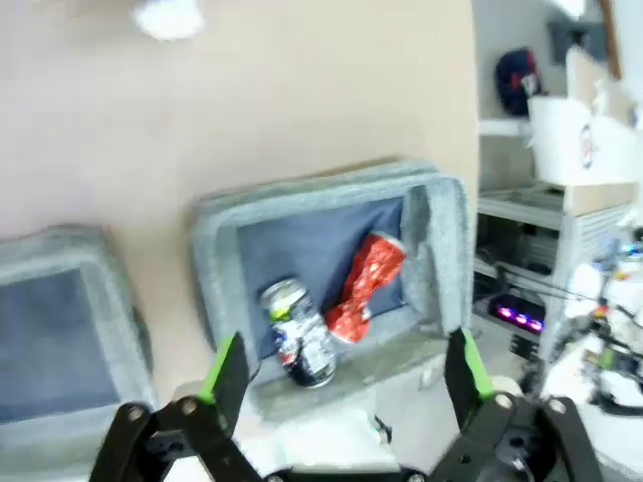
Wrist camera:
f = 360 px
**Question:** Ignore everything else; how wide is the can?
**Answer:** 2.2 inches.

**Question:** Distance of the can from the lens?
**Answer:** 14.4 inches.

